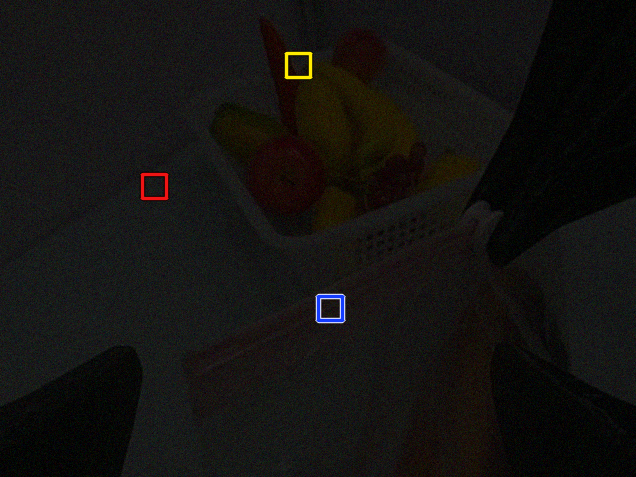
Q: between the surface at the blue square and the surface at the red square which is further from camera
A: The surface at the red square
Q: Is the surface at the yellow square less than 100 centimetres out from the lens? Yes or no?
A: Yes
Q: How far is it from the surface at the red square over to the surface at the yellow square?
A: About 23.2 centimetres
